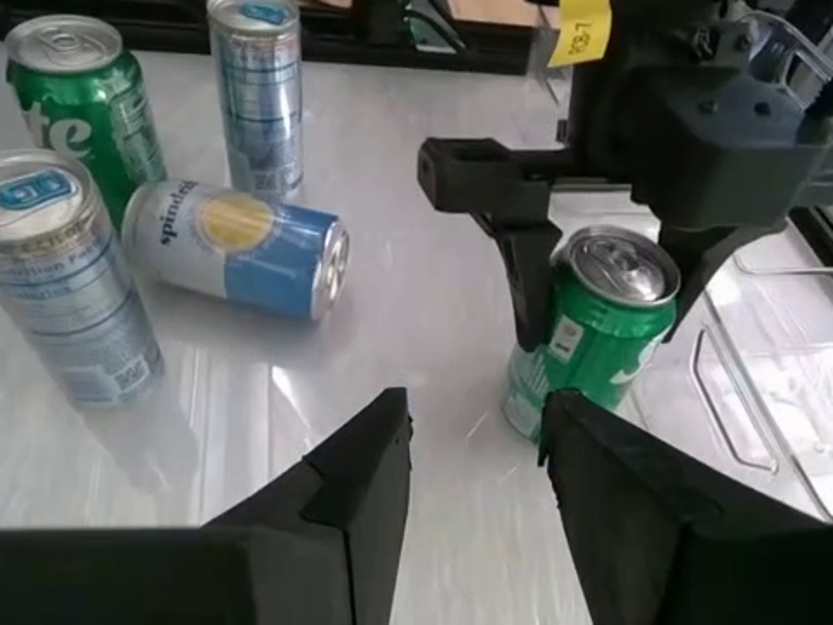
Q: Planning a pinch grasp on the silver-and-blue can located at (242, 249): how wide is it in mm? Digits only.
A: 62
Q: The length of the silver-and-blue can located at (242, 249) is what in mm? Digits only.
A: 128
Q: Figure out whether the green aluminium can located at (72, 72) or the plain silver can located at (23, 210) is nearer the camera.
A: plain silver can
